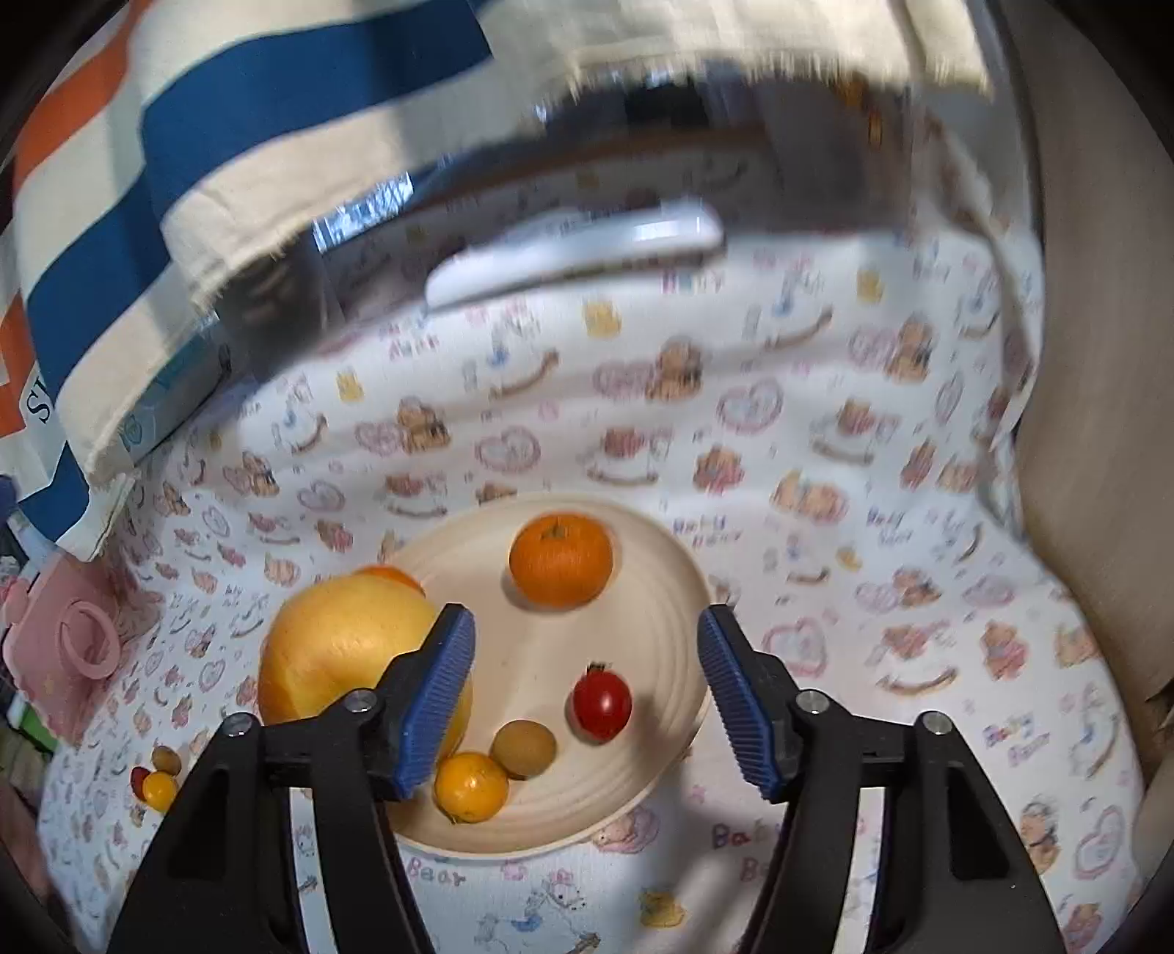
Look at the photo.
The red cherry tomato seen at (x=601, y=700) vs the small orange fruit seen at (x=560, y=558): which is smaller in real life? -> The red cherry tomato
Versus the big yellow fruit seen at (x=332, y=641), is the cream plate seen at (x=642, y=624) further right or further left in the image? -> Right
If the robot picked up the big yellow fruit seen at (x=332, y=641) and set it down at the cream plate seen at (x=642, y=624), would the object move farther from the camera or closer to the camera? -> Farther
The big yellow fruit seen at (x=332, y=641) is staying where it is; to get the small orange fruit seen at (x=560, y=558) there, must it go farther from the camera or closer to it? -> Closer
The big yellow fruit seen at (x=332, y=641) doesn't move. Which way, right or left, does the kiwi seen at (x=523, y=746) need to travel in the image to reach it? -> Left
